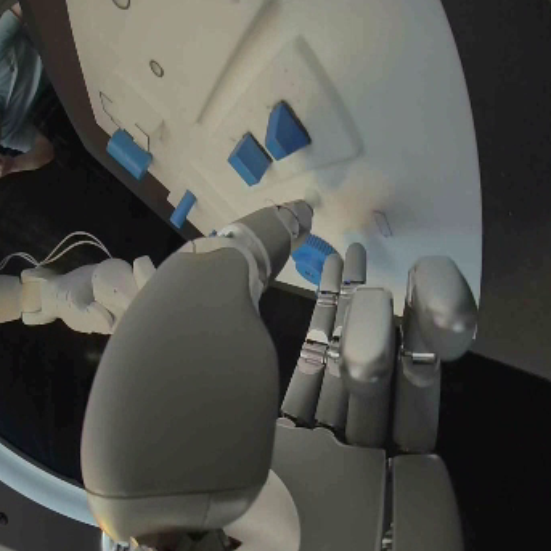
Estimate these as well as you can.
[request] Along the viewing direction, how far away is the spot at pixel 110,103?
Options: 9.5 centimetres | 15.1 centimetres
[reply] 15.1 centimetres
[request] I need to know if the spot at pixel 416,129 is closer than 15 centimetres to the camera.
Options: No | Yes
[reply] Yes
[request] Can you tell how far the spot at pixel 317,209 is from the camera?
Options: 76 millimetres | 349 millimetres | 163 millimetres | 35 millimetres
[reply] 163 millimetres
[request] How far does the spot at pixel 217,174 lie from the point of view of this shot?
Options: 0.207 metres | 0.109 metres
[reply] 0.207 metres
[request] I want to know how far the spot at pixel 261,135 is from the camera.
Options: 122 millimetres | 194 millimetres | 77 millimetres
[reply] 122 millimetres
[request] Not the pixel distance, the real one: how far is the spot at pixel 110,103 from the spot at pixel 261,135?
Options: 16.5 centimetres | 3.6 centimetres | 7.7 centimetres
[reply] 16.5 centimetres
